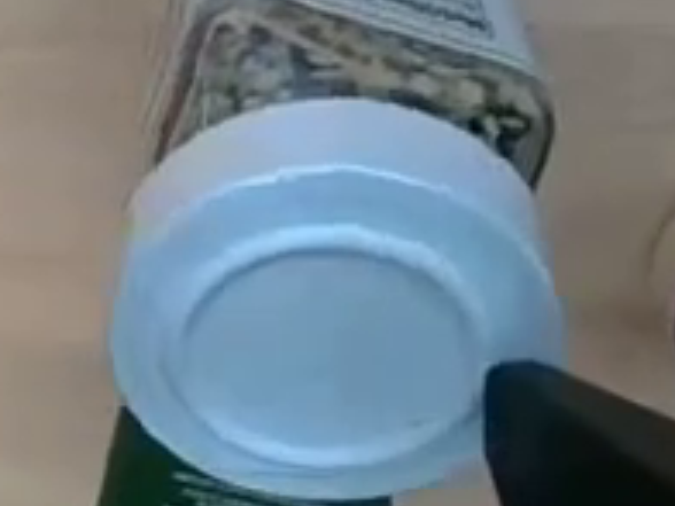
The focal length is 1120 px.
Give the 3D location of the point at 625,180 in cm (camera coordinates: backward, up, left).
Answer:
(-23.1, 1.4, -5.3)

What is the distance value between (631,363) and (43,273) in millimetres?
128

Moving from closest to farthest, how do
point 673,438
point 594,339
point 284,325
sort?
point 673,438
point 284,325
point 594,339

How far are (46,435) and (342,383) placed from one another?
0.180m

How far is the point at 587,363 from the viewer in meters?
0.259

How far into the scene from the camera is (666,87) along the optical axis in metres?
0.219

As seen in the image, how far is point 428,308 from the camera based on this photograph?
0.374ft

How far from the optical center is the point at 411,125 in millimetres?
111

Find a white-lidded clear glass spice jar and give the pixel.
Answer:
[342,170]

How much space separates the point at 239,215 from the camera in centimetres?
10.6

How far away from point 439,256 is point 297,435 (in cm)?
2.6

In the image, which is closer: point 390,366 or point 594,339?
point 390,366

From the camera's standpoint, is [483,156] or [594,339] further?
[594,339]

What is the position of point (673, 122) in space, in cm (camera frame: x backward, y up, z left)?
(-22.3, 2.4, -5.9)

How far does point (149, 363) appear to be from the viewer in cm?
11.5

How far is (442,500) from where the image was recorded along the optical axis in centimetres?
28.8

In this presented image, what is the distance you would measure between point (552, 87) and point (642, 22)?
0.019m

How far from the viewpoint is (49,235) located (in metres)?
0.241
